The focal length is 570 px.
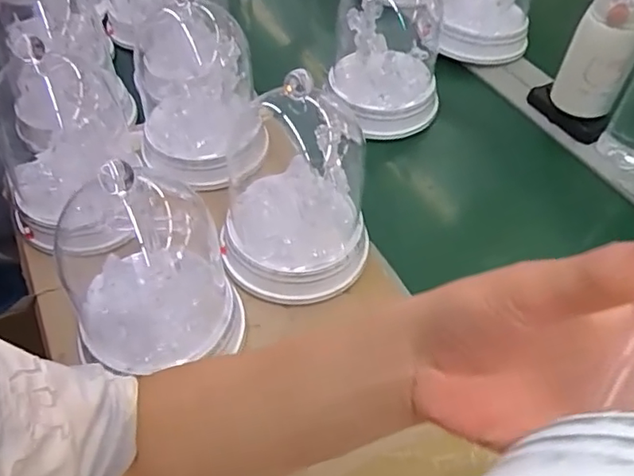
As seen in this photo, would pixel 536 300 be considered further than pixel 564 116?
No

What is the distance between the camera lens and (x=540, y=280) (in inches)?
8.35

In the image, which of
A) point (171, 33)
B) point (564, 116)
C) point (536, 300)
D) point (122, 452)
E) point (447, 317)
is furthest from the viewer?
point (564, 116)

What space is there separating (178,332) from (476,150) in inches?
24.60

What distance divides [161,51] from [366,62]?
0.860 feet

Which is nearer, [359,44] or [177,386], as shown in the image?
[177,386]

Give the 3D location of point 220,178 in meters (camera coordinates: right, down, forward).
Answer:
(-0.112, -0.068, 0.655)

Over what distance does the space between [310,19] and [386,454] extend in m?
0.902

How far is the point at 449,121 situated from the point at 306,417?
704mm

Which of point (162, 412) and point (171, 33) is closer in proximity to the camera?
point (162, 412)

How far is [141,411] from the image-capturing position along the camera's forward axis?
1.176 ft

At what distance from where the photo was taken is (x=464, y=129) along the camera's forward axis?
916 mm

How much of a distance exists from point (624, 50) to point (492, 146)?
0.283m

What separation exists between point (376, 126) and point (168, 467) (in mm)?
510

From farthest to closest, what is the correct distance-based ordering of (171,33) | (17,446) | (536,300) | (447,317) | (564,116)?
(564,116), (171,33), (17,446), (447,317), (536,300)

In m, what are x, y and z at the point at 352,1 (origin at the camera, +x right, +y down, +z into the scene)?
(0.041, -0.285, 0.700)

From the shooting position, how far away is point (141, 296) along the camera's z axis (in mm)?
500

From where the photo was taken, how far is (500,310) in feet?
0.726

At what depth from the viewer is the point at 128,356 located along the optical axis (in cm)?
48.2

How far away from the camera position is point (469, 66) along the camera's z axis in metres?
0.853

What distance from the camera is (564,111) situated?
0.757 m

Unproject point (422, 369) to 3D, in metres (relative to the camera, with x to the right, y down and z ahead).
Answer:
(0.046, 0.058, 0.256)

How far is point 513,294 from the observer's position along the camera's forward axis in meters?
0.219
